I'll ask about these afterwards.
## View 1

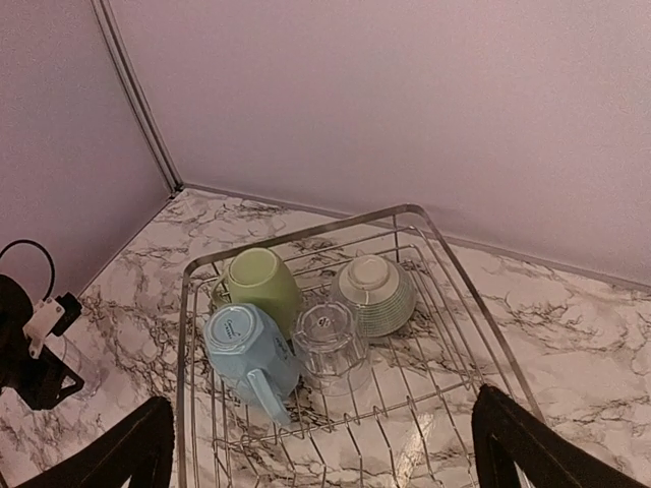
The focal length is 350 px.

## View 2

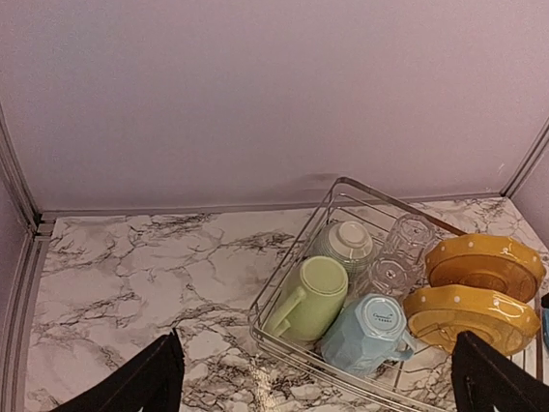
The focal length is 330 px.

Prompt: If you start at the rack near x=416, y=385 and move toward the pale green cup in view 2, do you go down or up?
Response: Up

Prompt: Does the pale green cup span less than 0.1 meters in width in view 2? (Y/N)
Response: Y

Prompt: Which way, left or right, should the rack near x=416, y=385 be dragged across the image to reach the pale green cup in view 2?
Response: Left

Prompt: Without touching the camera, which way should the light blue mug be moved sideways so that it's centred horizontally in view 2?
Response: Left

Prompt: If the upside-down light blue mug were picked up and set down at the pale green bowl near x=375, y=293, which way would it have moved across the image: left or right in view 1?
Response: Right

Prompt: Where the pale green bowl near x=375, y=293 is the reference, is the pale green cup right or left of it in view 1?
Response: Left

